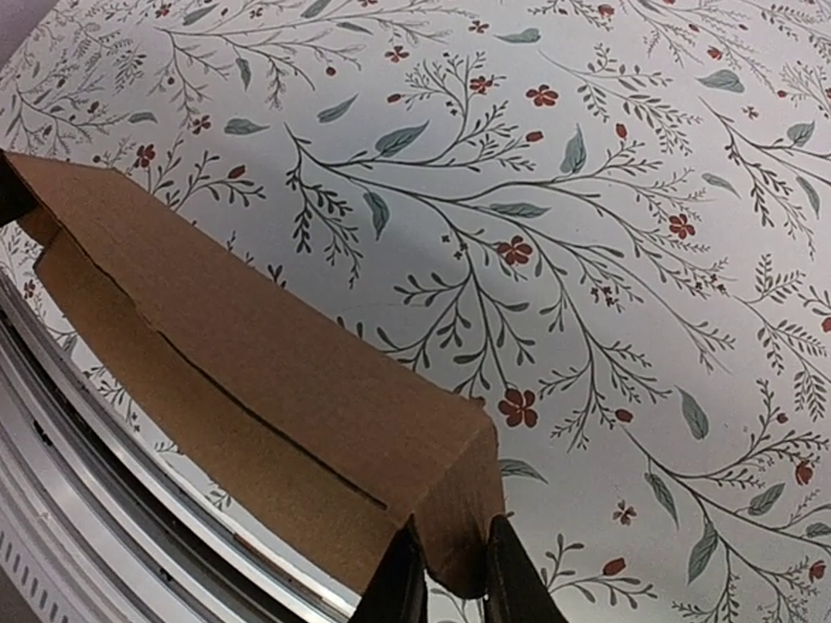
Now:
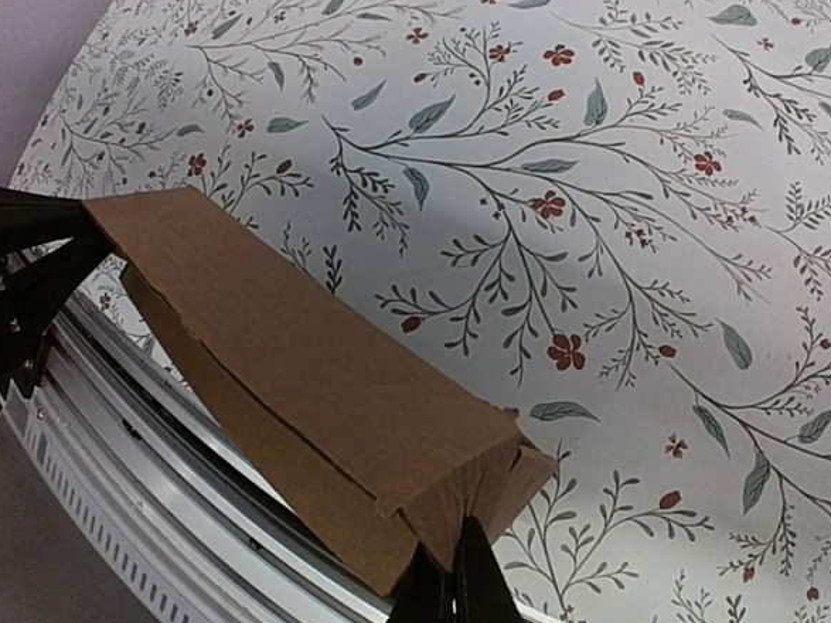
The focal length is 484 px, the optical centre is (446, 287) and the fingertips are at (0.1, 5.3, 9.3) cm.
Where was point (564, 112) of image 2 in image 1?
[541, 155]
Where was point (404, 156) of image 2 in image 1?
[366, 179]
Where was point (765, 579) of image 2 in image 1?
out of view
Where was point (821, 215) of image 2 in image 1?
[789, 290]
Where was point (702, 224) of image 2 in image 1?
[671, 288]
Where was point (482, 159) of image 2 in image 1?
[449, 193]
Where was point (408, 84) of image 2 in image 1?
[380, 103]
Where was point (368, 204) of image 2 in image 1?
[322, 225]
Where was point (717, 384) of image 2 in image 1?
[671, 452]
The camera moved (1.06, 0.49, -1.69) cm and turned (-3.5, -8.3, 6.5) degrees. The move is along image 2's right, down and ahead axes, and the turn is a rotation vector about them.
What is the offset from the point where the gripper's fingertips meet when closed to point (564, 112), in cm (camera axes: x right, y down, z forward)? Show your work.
Match in image 1: (541, 155)
Lens distortion: too large to triangulate
Estimated depth ≈ 24.6 cm
Right of the camera ≈ 6.4 cm
Down from the camera ≈ -9.5 cm
Offset = (right, down, depth) − fingertips = (6.4, -9.5, 24.6) − (0.1, 5.3, 9.3) = (6.3, -14.8, 15.3) cm
Would closing now pinch that exact spot? no
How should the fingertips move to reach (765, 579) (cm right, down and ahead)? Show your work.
Match in image 1: out of view, so can't triangulate
Estimated depth ≈ 17.0 cm
Right of the camera ≈ 15.6 cm
Down from the camera ≈ 14.3 cm
Offset = (right, down, depth) − fingertips = (15.6, 14.3, 17.0) − (0.1, 5.3, 9.3) = (15.5, 9.0, 7.7) cm
Would closing now pinch that exact spot? no
